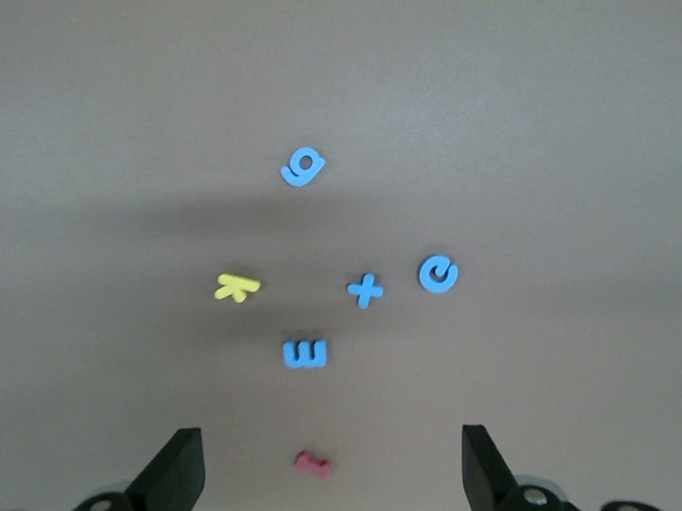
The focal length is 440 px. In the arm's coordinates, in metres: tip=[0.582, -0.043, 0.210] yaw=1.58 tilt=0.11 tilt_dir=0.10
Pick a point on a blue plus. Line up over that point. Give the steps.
Blue plus: at (367, 290)
Going straight down, the gripper lands at: (343, 288)
Offset right in the image ≈ 0.021 m
Offset up in the image ≈ -0.001 m
Image right, in the arm's axes = (cos(yaw), sin(yaw)) = (cos(1.58), sin(1.58)) = (-0.009, 1.000)
Image up, in the arm's axes = (-sin(yaw), cos(yaw)) = (-1.000, -0.009)
Move = offset right × image right + offset up × image up = 0.021 × (-0.009, 1.000) + (-0.001) × (-1.000, -0.009) = (0.001, 0.021) m
New position = tip + move = (0.582, -0.043) + (0.001, 0.021) = (0.583, -0.022) m
Length of the move = √(0.001² + 0.021²) = 0.021 m
Lined up to begin with (within 0.02 m)? 0.021 ≥ 0.02, so no
